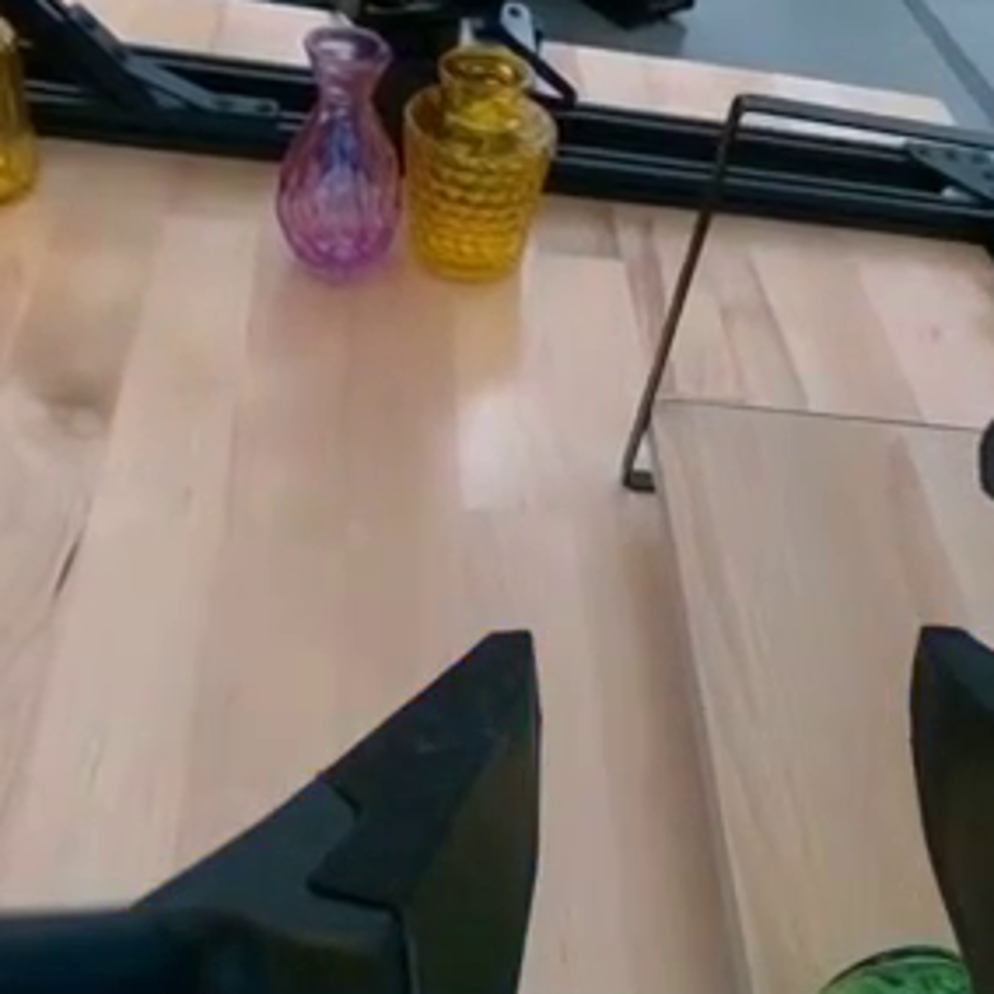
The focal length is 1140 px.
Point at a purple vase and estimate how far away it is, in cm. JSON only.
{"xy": [337, 173], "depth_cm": 52.6}
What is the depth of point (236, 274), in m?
0.548
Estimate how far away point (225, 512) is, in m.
0.444
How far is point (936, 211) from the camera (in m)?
0.702
